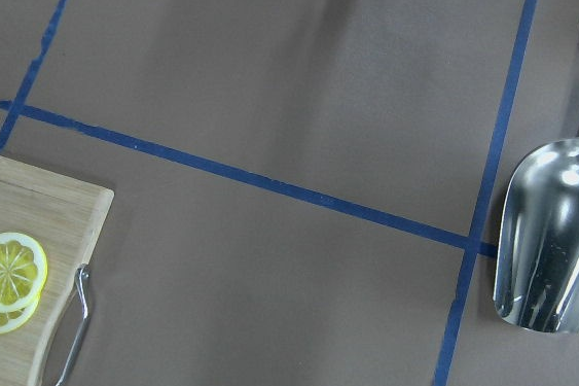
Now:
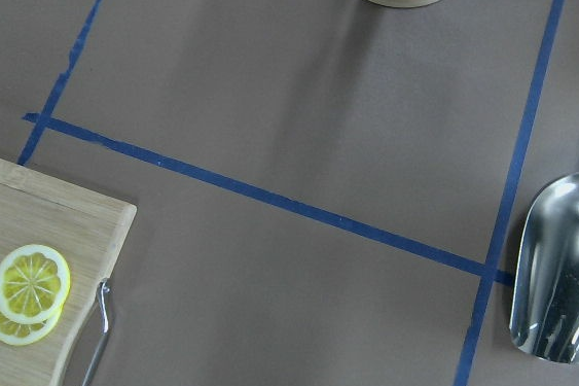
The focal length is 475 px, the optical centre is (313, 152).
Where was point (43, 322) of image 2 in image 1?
[21, 310]
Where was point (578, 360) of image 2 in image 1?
[563, 329]
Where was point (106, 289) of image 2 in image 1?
[84, 275]
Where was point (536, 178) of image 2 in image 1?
[518, 148]
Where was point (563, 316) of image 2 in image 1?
[547, 286]
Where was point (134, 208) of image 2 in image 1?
[110, 192]
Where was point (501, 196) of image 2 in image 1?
[483, 168]
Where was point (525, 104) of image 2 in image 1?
[506, 75]
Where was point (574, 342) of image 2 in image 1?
[558, 311]
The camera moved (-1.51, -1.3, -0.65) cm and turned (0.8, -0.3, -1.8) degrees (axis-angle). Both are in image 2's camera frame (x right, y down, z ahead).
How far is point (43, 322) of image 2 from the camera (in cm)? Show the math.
In image 1: (21, 310)
Lens distortion: small
Corrected for the turn = (21, 310) rotated by (-0.8, 0.3, 1.8) degrees = (18, 308)
Parallax in x = 18 - 43 = -25 px
Pixels from centre = 18 - 313 = -295 px
Depth = (focal length × move right - pixels from centre × move ahead) / parallax = (475 × (-1.51) - (-295) × (-0.65)) / (-25) = (-717.25 - 191.75) / (-25) = -909 / (-25) = 36.4 cm
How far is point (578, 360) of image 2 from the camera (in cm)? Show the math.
In image 1: (563, 329)
Lens distortion: small
Corrected for the turn = (563, 329) rotated by (-0.8, 0.3, 1.8) degrees = (562, 345)
Parallax in x = 562 - 578 = -16 px
Pixels from centre = 562 - 313 = 249 px
Depth = (focal length × move right - pixels from centre × move ahead) / parallax = (475 × (-1.51) - 249 × (-0.65)) / (-16) = (-717.25 - (-161.85)) / (-16) = -555.4 / (-16) = 34.7 cm
